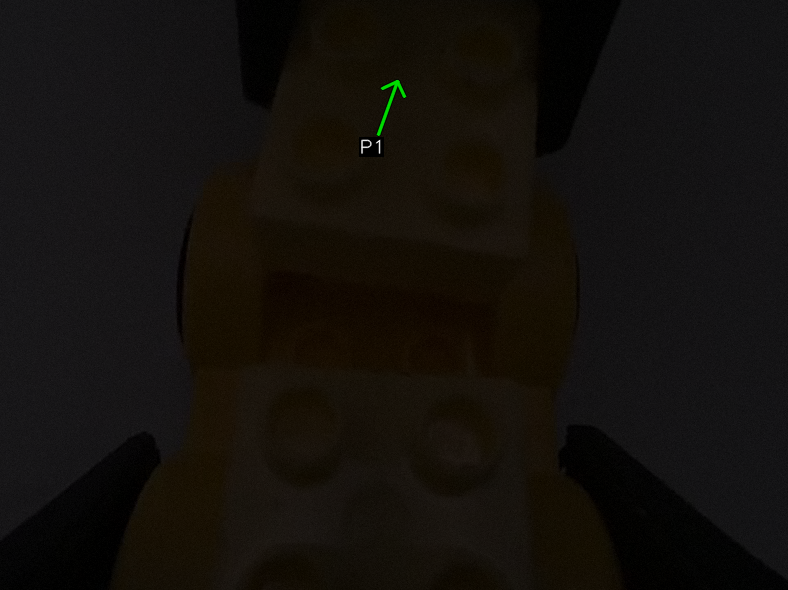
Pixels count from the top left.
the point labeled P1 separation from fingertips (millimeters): 56
